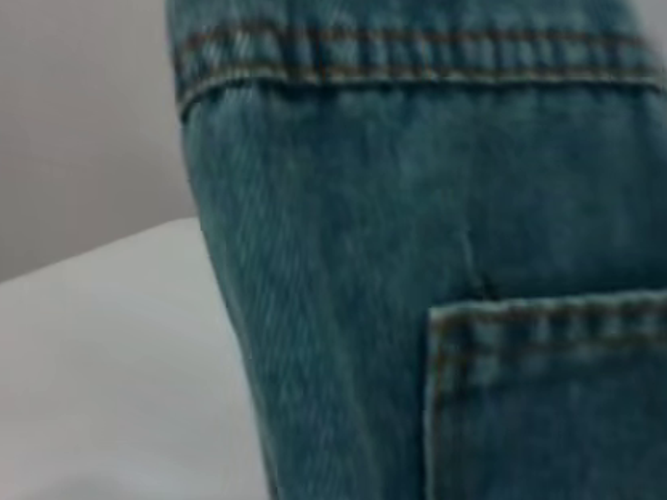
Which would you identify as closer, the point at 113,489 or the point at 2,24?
the point at 113,489

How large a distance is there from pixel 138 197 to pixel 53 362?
258 mm

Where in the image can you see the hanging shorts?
[375,354]

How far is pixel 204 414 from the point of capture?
497mm

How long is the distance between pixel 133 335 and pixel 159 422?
4.57 inches

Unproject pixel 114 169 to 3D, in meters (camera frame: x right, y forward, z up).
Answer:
(-0.181, 0.832, 0.067)

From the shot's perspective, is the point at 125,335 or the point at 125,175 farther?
the point at 125,175

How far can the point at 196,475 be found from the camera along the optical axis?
1.470 feet

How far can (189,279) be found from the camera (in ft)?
2.203

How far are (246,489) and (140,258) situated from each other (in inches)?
13.02

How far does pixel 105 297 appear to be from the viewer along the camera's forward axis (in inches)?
26.46

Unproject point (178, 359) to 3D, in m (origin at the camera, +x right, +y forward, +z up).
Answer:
(-0.087, 0.561, -0.062)

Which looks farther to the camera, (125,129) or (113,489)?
(125,129)

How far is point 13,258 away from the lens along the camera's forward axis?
114.0cm

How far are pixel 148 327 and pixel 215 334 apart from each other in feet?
0.166

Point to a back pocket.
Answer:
(614, 467)

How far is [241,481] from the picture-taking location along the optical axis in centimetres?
43.5

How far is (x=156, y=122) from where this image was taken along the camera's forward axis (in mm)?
744

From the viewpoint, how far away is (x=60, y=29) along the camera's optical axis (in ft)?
2.635
